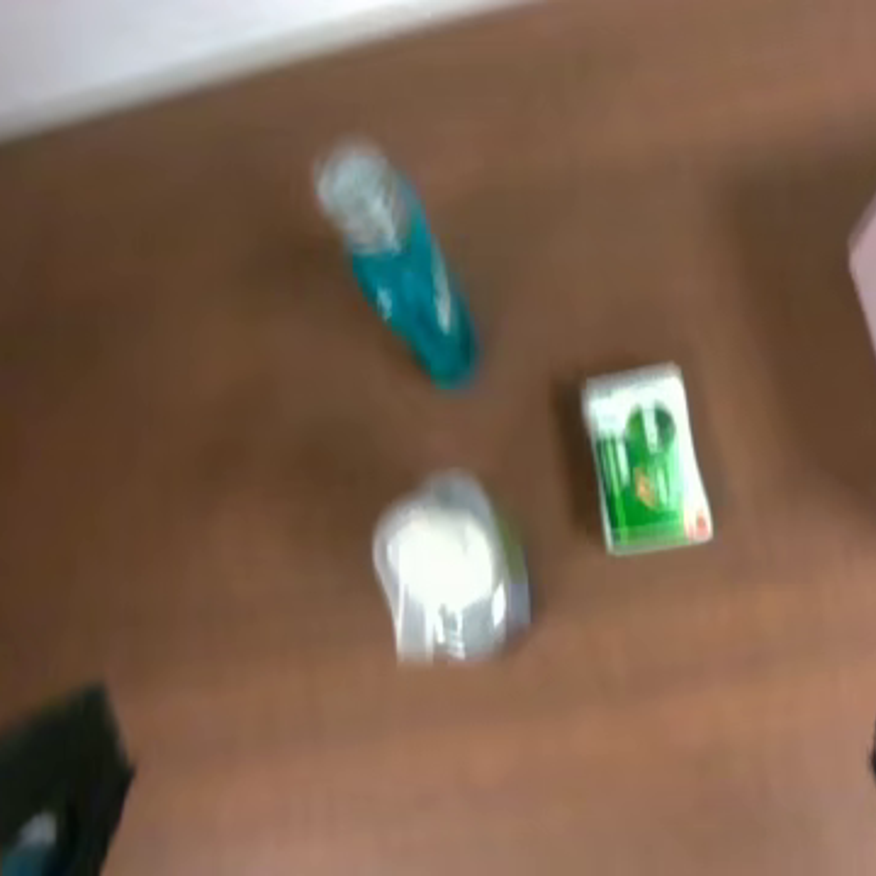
Which word wrongly describes where the green Dettol soap is relative to the blue mouthwash bottle at [371, 203], left or right? left
If I exchange the positions of the green Dettol soap and the blue mouthwash bottle at [371, 203], which way does the blue mouthwash bottle at [371, 203] travel in this photo, right or left? right
If you crop this photo a little at a time from the top edge, which of the blue mouthwash bottle at [371, 203] or the green Dettol soap gets cut off first? the blue mouthwash bottle
